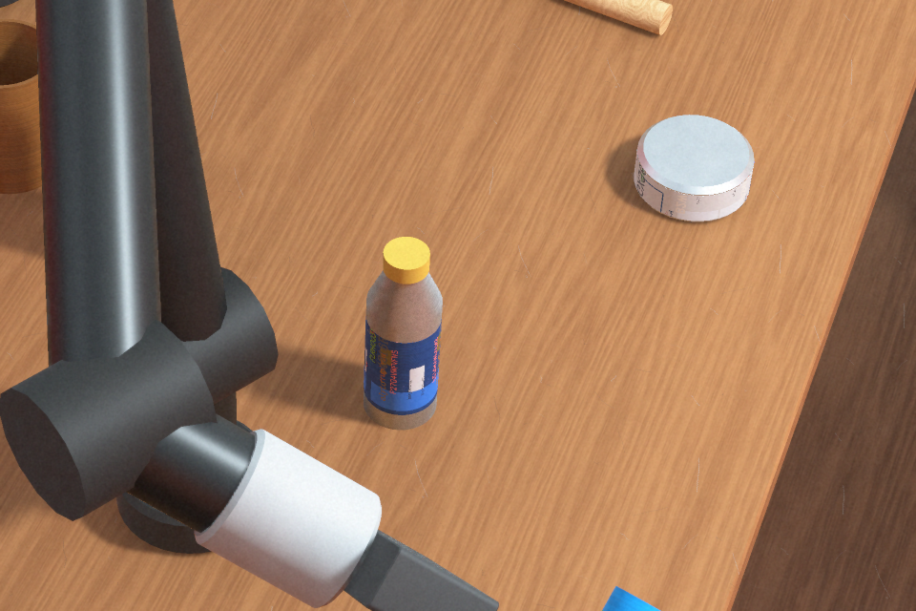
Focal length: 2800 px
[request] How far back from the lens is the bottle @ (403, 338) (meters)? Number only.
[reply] 1.81
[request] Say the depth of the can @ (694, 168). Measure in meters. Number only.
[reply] 2.01
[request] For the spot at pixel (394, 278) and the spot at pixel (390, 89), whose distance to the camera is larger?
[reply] spot at pixel (390, 89)
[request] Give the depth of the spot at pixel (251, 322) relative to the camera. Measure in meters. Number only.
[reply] 1.70
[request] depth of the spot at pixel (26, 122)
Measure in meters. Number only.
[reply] 1.97
